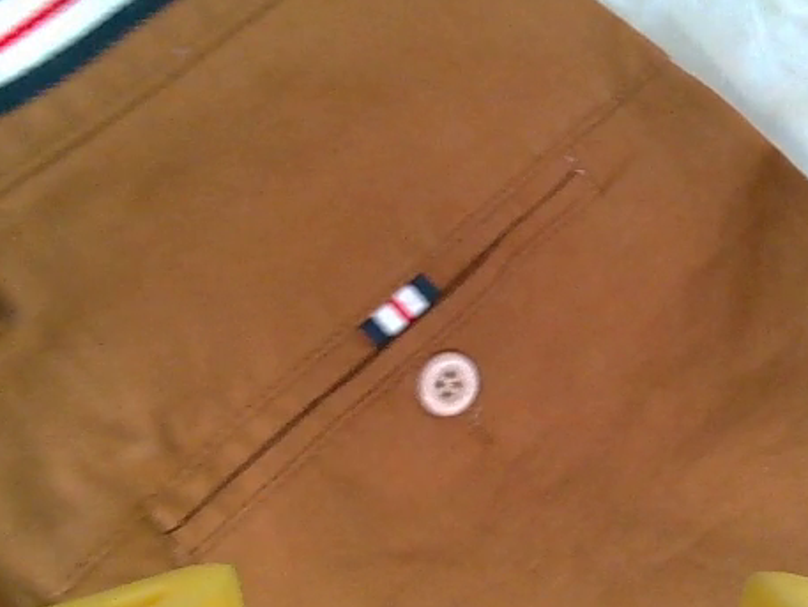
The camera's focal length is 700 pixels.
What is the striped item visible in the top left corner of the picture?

It is a striped band of white, red and dark navy along the edge of the brown fabric.

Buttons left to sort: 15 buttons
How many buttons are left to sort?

15 buttons

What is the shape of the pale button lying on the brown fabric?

Round, like a disc.

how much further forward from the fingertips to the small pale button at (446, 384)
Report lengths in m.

0.073m

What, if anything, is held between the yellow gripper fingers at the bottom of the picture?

Nothing is visibly held between the gripper fingers.

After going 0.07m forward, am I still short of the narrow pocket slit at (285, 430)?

nope

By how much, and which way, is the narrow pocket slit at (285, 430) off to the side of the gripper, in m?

left 0.044m

